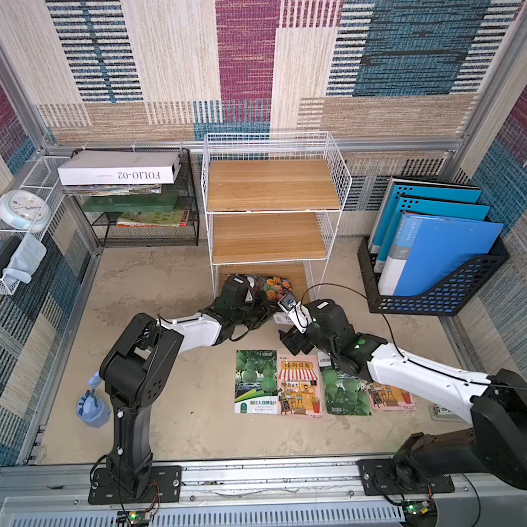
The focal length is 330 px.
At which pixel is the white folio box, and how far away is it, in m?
(128, 167), 0.807 m
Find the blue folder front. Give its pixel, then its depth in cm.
(426, 251), 88.9 cm
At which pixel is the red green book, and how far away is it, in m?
(168, 218), 1.028 m
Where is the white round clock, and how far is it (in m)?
(23, 210), 0.760 m
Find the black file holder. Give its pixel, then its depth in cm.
(448, 294), 94.0 cm
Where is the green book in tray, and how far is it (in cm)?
(165, 202), 103.3 cm
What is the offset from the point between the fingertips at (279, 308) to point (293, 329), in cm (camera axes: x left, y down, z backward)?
-1.3, 3.2, 16.8
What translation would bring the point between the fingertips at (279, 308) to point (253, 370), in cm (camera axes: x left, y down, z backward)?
7.7, 16.8, 3.2
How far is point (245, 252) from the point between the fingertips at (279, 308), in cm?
19.9
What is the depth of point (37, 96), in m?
0.853
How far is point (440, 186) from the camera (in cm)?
92.0
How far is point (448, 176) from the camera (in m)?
1.034
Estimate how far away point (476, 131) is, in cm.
92.2
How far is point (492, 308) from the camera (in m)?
0.894
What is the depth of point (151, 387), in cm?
51.8
